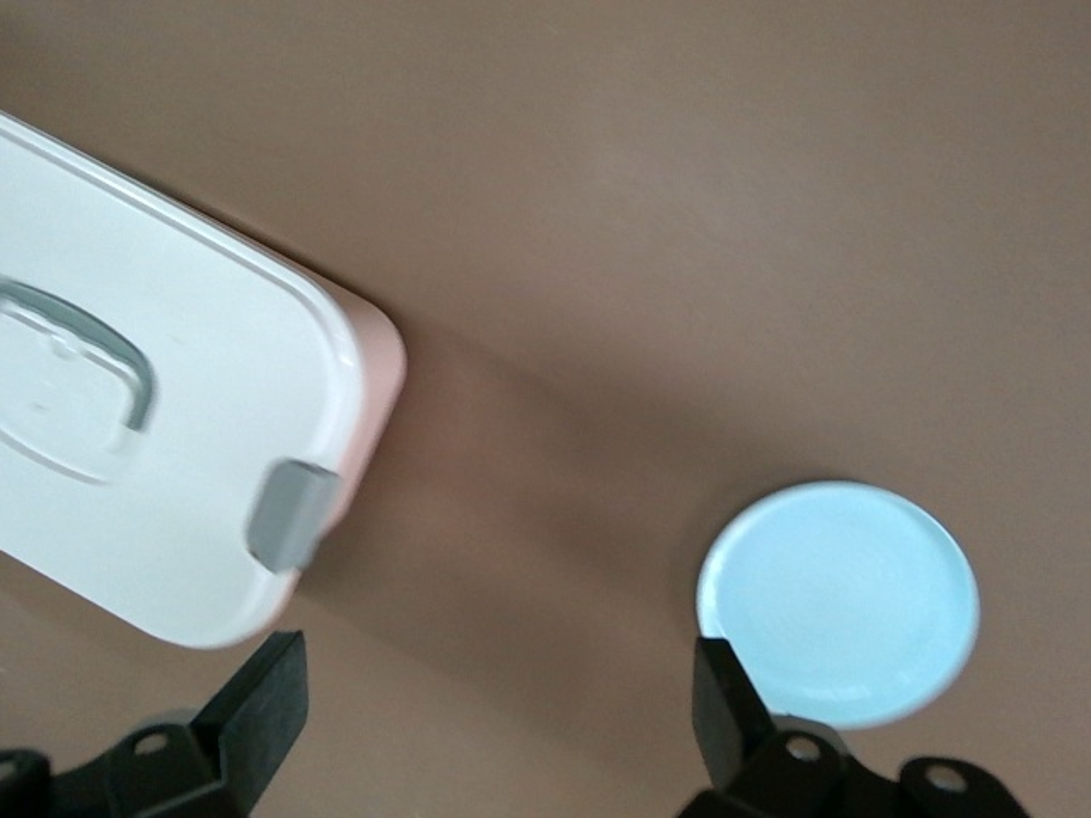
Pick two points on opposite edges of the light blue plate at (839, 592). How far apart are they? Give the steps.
True size ≈ 18.5 cm
Edges: (756, 504), (928, 700)
Size in the image = sqrt((928 - 756)^2 + (700 - 504)^2) = 261 px
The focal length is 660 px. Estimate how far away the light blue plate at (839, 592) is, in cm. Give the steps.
Distance from the camera = focal length * true size / size in the image = 660 * 18.5 / 261 = 46.8 cm
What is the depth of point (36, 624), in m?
0.601
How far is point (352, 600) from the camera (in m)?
0.543
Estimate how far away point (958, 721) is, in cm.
48.4
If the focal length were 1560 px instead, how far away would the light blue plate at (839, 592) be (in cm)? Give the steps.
Distance from the camera = focal length * true size / size in the image = 1560 * 18.5 / 261 = 110.6 cm
